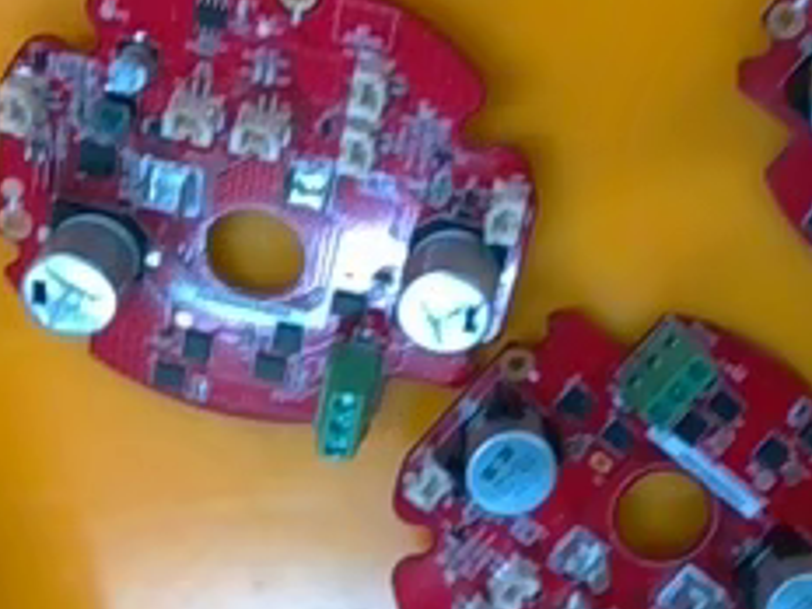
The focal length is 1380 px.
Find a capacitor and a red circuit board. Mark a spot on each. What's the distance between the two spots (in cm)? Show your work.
Capacitor: at (85, 271), depth: about 22.4 cm
Red circuit board: at (180, 99), depth: about 22.4 cm
Gap in the image plane: about 3.2 cm
Depth gap = 22.4 - 22.4 = 0.0 cm
Straight-line distance = sqrt(gap in the image plane^2 + depth gap^2) = sqrt(3.2^2 + 0.0^2) = 3.2 cm
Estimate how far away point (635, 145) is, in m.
0.243
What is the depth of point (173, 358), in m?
0.252
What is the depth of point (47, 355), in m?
0.256
